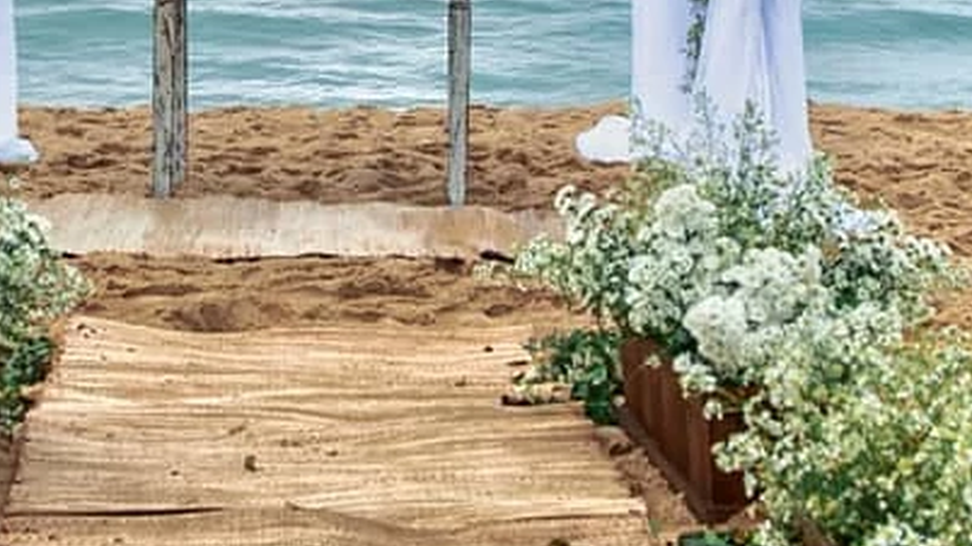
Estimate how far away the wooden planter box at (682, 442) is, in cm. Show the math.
Opposite edges: (618, 347), (746, 504)
Physical size ≈ 39.0 cm
Apparent size = √((746 - 618)² + (504 - 347)²) = 203 px
Focal length ≈ 2110 px
Depth = focal length × physical size / apparent size = 2110 × 39.0 / 203 = 405.4 cm
